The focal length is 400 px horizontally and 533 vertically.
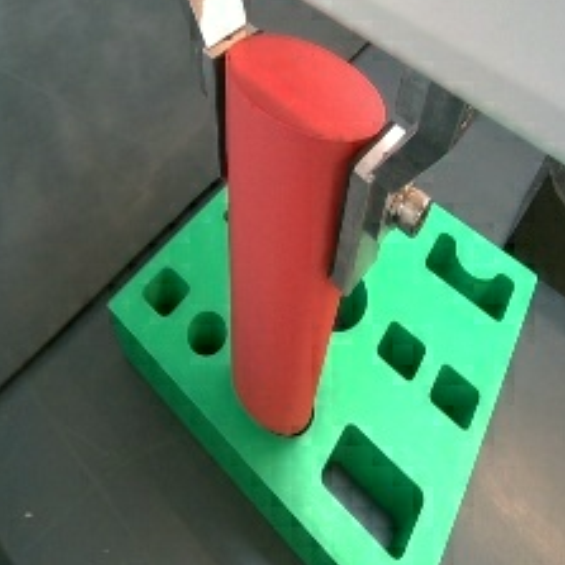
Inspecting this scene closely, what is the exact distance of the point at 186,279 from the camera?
0.288 m

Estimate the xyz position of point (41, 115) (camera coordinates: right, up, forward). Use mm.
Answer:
(-185, 97, 295)

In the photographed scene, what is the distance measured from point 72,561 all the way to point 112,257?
17.7 centimetres

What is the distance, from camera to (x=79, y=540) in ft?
0.804

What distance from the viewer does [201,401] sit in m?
0.245

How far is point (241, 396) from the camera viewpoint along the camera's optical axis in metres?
0.221

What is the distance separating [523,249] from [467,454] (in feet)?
0.698

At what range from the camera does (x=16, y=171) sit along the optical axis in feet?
0.933

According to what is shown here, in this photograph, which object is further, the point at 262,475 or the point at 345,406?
the point at 345,406

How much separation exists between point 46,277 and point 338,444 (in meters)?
0.239

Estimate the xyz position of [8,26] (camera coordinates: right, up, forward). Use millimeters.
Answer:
(-201, 141, 280)

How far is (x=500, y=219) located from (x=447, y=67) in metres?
0.409

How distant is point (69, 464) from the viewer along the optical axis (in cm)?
26.6

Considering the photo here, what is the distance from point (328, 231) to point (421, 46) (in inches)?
2.76

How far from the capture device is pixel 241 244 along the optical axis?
153 millimetres

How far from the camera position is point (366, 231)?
12.6 cm

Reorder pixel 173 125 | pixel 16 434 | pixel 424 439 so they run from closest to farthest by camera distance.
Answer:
1. pixel 424 439
2. pixel 16 434
3. pixel 173 125

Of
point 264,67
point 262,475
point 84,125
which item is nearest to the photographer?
point 264,67

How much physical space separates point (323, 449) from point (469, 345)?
0.125 m

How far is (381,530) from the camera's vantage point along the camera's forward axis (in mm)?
268

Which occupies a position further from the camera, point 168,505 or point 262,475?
point 168,505

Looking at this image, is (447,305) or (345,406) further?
(447,305)

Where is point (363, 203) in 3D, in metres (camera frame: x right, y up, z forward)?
(0.024, 0.017, 0.117)
